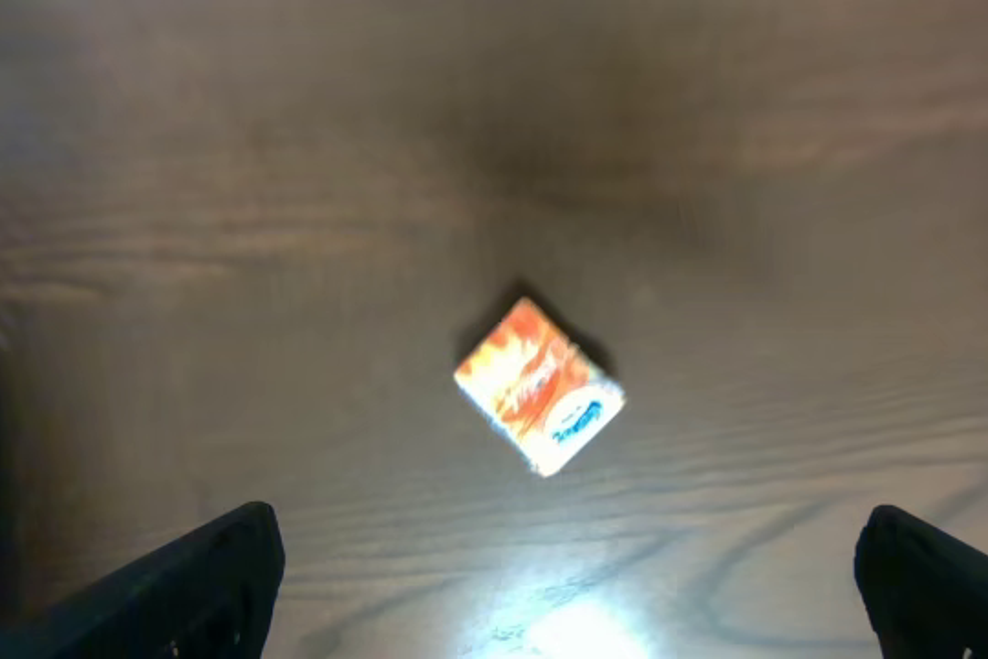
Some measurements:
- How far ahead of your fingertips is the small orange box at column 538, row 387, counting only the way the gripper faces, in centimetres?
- 17.6 cm
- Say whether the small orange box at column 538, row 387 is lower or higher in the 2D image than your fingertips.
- higher
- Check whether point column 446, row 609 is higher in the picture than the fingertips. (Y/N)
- N
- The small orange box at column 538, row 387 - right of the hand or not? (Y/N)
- N
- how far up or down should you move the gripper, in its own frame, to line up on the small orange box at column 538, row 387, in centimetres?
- down by 7.9 cm
